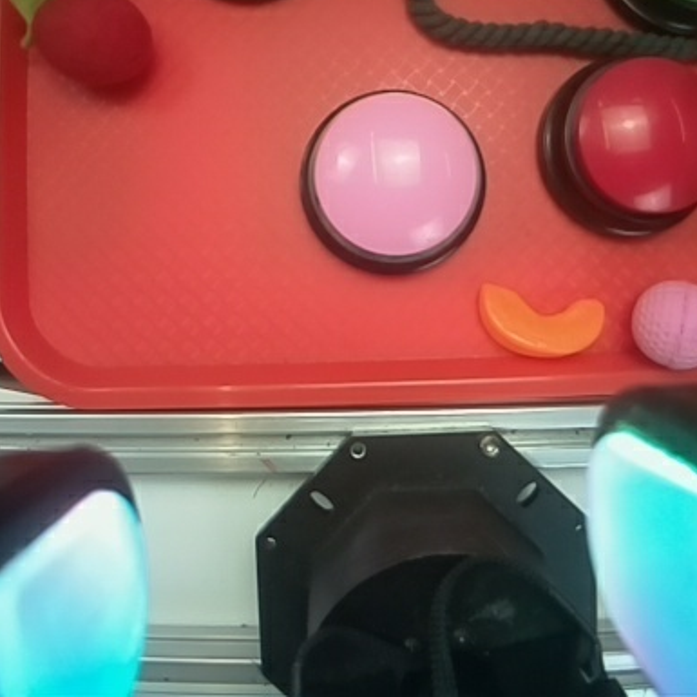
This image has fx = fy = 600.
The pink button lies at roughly 26.2 cm from the camera.
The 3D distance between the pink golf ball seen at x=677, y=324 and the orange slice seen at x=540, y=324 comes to 6.0 cm.
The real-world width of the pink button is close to 7.9 cm.
